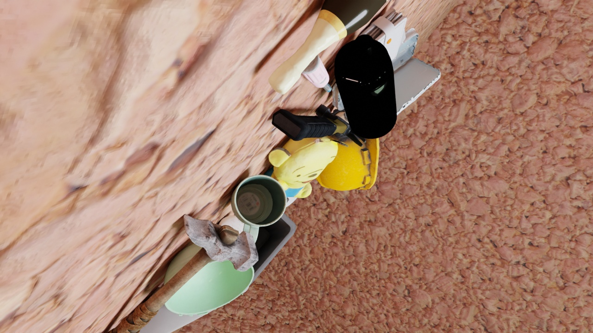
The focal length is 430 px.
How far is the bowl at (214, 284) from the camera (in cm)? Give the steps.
Edge pixels: (164, 280), (253, 280)
True size parallel to the image plane ≈ 15.0 cm
Apparent size = 253 − 164 = 89 px
Distance = focal length × true size ÷ apparent size = 430 × 15.0 ÷ 89 = 72.5 cm
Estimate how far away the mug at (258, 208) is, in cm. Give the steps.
Edge pixels: (237, 219), (277, 181)
True size parallel to the image plane ≈ 9.1 cm
Apparent size = √((277 − 237)² + (219 − 181)²) = 55 px
Distance = focal length × true size ÷ apparent size = 430 × 9.1 ÷ 55 = 71.1 cm
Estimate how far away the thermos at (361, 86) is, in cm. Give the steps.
Edge pixels: (357, 36), (382, 136)
True size parallel to the image plane ≈ 16.2 cm
Apparent size = √((382 − 357)² + (136 − 36)²) = 103 px
Distance = focal length × true size ÷ apparent size = 430 × 16.2 ÷ 103 = 67.6 cm
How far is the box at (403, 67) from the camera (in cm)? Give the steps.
Edge pixels: (333, 102), (415, 46)
True size parallel to the image plane ≈ 19.6 cm
Apparent size = √((415 − 333)² + (102 − 46)²) = 99 px
Distance = focal length × true size ÷ apparent size = 430 × 19.6 ÷ 99 = 85.1 cm
